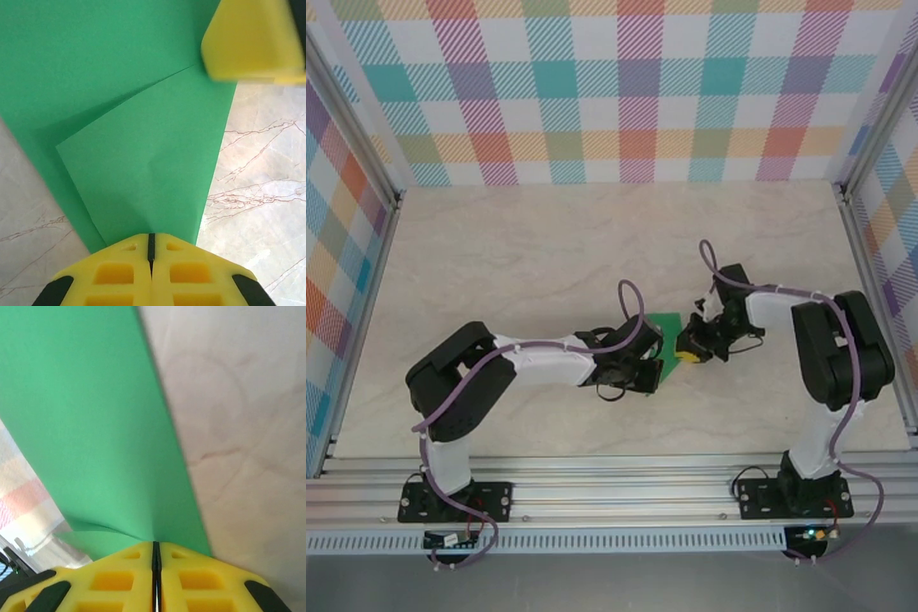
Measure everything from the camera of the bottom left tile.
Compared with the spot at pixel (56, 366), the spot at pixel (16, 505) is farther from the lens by 6.3 in.
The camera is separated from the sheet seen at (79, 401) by 3.1 in.
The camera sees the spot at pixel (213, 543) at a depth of 2.8 in.
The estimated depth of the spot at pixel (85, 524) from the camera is 5.3 in.
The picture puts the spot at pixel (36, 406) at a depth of 3.9 in.
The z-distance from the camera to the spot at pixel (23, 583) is 5.5 in.
